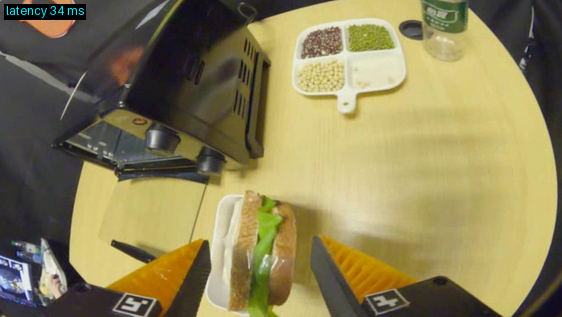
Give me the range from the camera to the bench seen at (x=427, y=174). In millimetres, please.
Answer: Approximately 213 mm.
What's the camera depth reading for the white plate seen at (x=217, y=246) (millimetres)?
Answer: Maybe 249 mm.
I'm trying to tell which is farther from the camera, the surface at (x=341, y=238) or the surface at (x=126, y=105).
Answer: The surface at (x=341, y=238) sits farther back.
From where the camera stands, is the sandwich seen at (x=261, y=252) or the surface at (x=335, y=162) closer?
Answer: The sandwich seen at (x=261, y=252).
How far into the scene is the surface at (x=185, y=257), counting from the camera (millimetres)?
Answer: Looks like 110 mm.
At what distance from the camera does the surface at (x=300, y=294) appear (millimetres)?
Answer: It's about 222 mm away.
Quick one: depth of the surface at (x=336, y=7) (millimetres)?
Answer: It's roughly 348 mm from the lens.
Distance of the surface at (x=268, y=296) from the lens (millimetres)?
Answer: 125 mm.
